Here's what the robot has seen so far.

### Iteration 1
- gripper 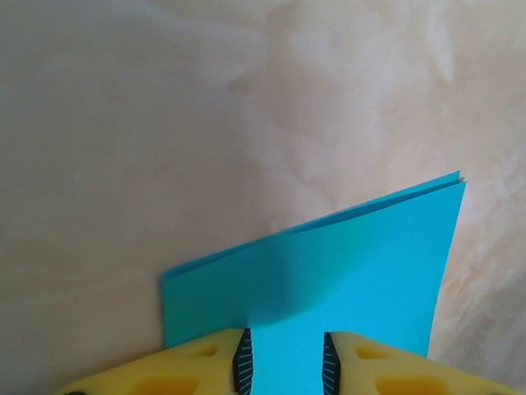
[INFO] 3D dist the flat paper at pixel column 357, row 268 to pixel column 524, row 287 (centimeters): 13.5

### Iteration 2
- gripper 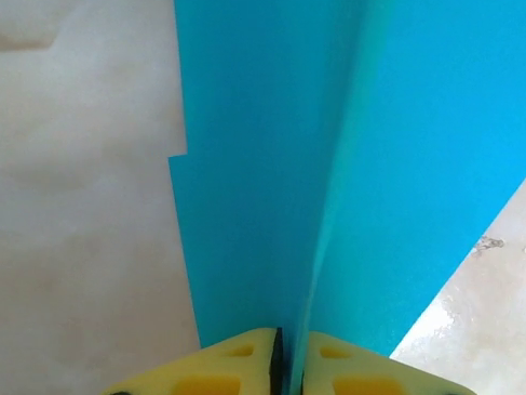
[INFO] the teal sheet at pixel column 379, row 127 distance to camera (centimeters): 9.6

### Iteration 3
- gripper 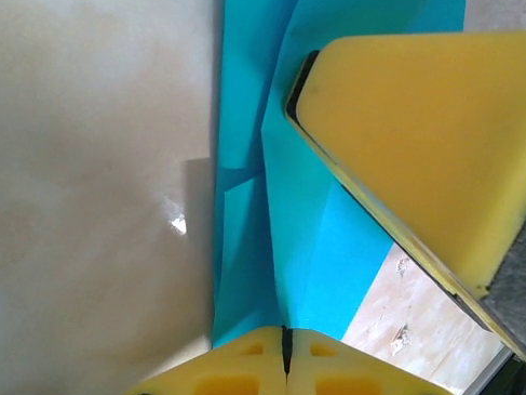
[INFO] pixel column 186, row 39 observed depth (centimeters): 7.5
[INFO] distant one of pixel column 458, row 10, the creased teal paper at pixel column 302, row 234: pixel column 458, row 10
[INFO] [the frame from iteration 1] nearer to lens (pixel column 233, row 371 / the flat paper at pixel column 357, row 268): pixel column 233, row 371
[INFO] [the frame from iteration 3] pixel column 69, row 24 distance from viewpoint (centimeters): 6.2
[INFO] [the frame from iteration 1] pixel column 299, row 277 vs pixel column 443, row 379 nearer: pixel column 443, row 379
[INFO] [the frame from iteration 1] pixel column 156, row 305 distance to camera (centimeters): 7.8
